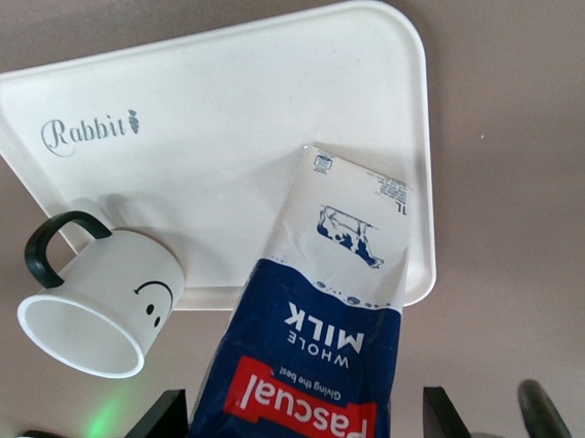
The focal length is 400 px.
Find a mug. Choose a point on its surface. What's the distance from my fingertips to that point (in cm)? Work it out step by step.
Where the fingertips would meet: at (305, 394), depth ~ 16.4 cm
Mug: at (117, 322), depth ~ 27.6 cm
Forward = object depth - fingertip depth = 27.6 - 16.4 = 11.2 cm
Right of the fingertips ~ -13.8 cm
Down from the fingertips ~ -0.9 cm
Distance = sqrt(forward**2 + right**2 + down**2) = sqrt(11.2**2 + (-13.8)**2 + (-0.9)**2) = 17.8 cm
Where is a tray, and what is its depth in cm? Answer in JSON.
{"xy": [171, 138], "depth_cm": 27.4}
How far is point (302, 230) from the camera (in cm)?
20.0
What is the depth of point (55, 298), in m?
0.270
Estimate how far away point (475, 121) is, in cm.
23.6
